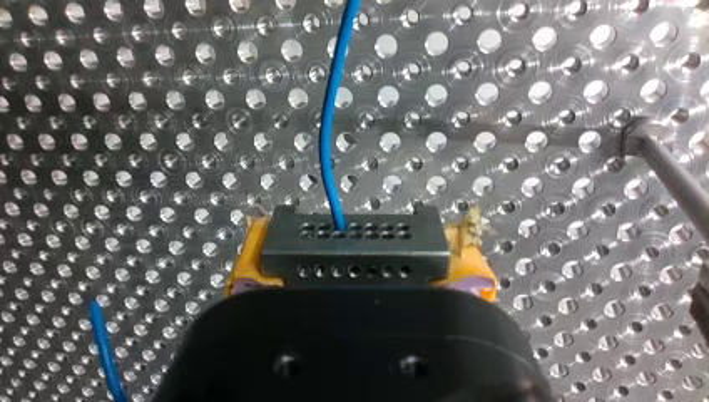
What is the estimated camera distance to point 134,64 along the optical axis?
0.759ft

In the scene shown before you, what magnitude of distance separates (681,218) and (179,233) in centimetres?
23.7

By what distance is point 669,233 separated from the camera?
21.2 cm

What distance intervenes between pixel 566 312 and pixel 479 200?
71mm

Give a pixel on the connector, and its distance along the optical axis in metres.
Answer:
(351, 245), 0.116 metres

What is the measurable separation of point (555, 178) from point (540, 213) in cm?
1.7

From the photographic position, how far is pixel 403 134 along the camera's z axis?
218 millimetres

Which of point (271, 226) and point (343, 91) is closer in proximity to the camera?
point (271, 226)

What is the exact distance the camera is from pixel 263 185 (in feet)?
0.81

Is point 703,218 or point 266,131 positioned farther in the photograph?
point 266,131

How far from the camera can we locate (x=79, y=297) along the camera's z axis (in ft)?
1.03

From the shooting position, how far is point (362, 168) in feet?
0.75

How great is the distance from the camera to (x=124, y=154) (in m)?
0.26

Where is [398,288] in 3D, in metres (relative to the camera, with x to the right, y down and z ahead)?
(0.008, 0.014, 0.084)

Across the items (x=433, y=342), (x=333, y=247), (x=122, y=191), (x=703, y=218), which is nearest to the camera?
(x=433, y=342)

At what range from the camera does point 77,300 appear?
1.032ft

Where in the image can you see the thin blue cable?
[328,126]

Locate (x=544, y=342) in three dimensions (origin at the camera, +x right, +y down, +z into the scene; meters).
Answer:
(0.095, 0.067, 0.249)

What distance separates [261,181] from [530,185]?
0.408ft
